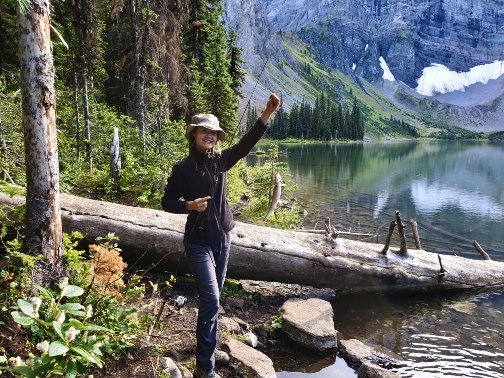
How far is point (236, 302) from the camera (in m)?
6.371
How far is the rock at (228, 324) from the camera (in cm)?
527.0
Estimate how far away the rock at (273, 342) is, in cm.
554.3
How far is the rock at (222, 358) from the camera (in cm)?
432.4
